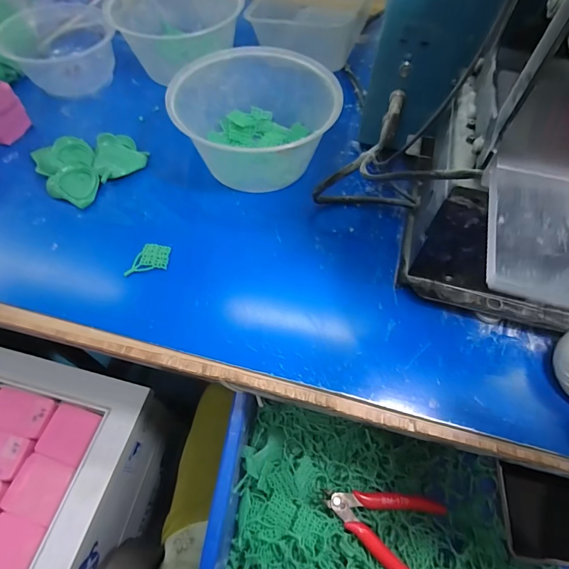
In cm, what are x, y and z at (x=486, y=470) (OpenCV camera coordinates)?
(20.8, 19.1, 37.5)

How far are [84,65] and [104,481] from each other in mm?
480

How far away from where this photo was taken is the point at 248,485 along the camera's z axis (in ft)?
1.213

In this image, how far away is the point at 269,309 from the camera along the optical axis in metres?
0.320

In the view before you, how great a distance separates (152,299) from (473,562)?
38.2 cm

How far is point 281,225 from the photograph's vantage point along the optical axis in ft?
1.216

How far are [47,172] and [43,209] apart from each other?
0.042 metres

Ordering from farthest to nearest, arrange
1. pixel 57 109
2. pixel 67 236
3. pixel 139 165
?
1. pixel 57 109
2. pixel 139 165
3. pixel 67 236

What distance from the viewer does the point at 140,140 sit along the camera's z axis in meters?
0.427

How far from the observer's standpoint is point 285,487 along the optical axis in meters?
0.357

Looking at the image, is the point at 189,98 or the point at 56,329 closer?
the point at 56,329

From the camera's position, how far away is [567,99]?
0.222 meters

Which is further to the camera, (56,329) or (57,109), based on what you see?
(57,109)

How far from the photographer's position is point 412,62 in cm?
32.6

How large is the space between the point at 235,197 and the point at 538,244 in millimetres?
286

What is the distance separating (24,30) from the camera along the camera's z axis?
1.505 ft

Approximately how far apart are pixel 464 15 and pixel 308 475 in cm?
42.7

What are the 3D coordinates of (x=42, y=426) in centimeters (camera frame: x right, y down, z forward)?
(-28.5, 16.8, 43.2)

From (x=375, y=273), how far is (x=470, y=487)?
0.246 m

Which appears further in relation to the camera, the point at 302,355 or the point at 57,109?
the point at 57,109

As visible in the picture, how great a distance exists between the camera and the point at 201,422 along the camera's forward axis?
48.7cm

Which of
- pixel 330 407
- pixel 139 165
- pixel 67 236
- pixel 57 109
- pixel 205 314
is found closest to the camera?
pixel 330 407

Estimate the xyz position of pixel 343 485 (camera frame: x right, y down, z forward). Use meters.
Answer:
(0.059, 0.203, 0.368)
